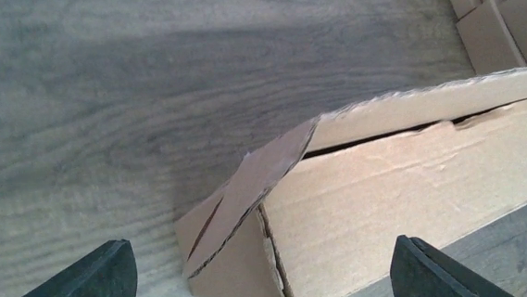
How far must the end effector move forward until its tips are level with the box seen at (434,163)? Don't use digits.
four inches
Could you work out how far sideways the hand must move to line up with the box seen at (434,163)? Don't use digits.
four inches right
